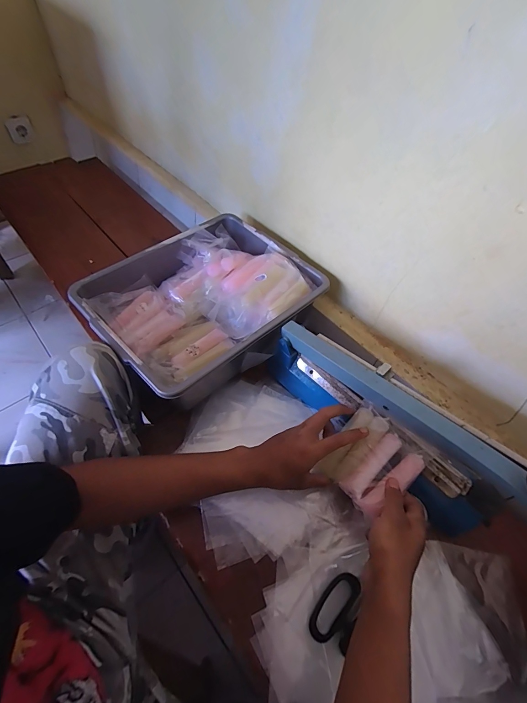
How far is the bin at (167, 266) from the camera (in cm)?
64.3
